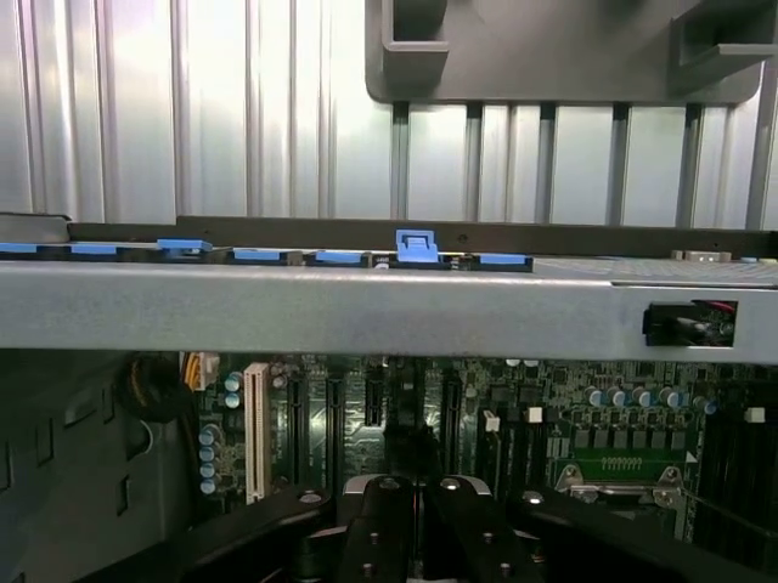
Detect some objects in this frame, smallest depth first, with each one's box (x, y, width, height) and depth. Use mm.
gray plastic tray: [366, 0, 411, 104]; 212 mm
green motherboard: [198, 355, 557, 156]; 253 mm

